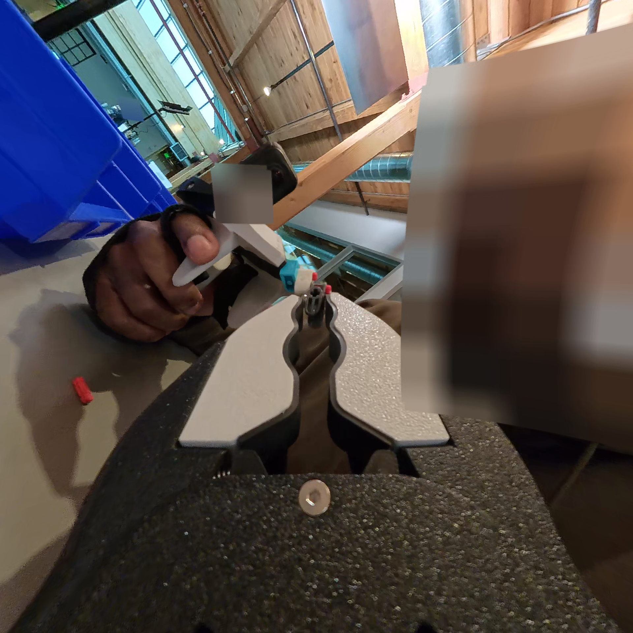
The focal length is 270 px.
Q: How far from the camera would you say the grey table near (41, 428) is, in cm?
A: Estimated at 11.4 centimeters.
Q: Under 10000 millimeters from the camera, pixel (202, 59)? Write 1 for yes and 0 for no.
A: 1
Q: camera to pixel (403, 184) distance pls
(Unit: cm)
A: The depth is 326.9 centimeters.
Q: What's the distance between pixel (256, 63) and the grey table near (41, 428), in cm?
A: Best guess: 583.7 centimeters.
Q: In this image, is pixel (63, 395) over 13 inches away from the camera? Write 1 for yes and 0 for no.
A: 0
